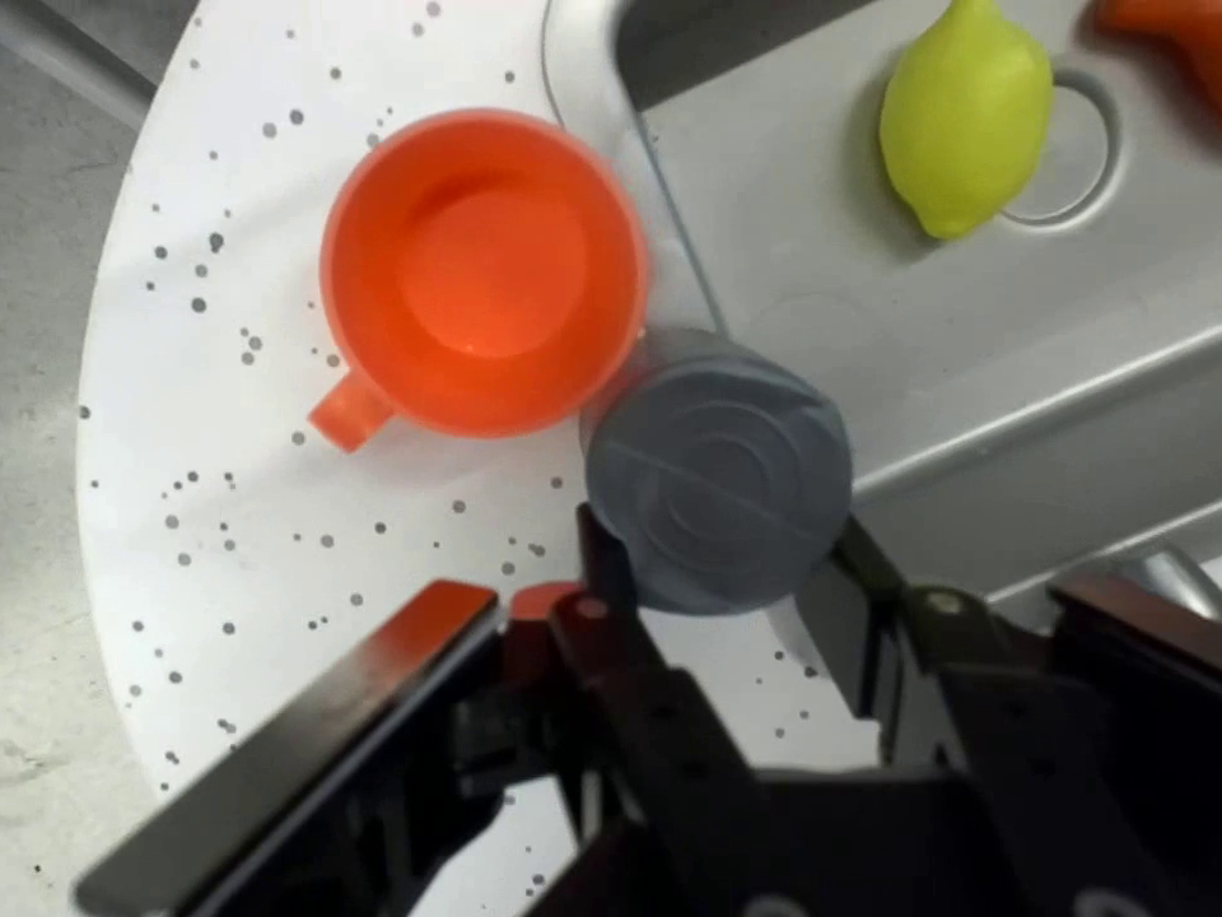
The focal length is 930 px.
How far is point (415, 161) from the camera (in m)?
0.175
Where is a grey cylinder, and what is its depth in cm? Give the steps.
Pixel: (727, 465)
Edges: (602, 408), (820, 560)
Size in the image = sqrt((820 - 602)**2 + (560 - 408)**2) = 266 px
Actual size ~ 4.2 cm
Depth = focal length * actual size / size in the image = 930 * 4.2 / 266 = 14.7 cm
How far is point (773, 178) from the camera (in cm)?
26.4
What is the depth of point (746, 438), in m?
0.145
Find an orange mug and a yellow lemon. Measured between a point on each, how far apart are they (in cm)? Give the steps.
Orange mug: pixel (483, 275), depth ~ 19.9 cm
Yellow lemon: pixel (962, 122), depth ~ 23.0 cm
Difference across the image ~ 12.3 cm
Depth difference = 23.0 - 19.9 = 3.1 cm
Straight-line distance = sqrt(difference across the image**2 + depth difference**2) = sqrt(12.3**2 + 3.1**2) = 12.7 cm
